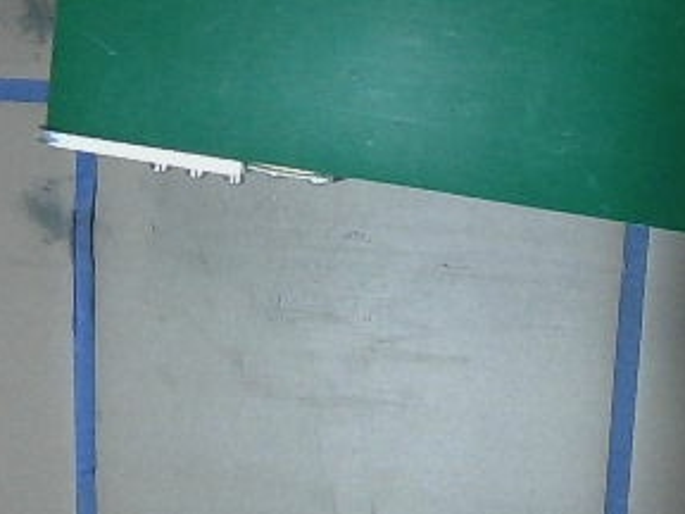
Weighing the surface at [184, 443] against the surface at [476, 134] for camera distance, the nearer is the surface at [476, 134].
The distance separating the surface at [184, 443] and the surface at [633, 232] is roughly 8.8 inches.
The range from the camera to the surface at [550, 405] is 18.3 inches.
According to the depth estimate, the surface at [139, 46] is 16.1 inches from the camera.
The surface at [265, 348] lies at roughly 19.6 inches from the camera.
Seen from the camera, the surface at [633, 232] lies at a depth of 17.4 inches.
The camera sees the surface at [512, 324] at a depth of 18.3 inches.
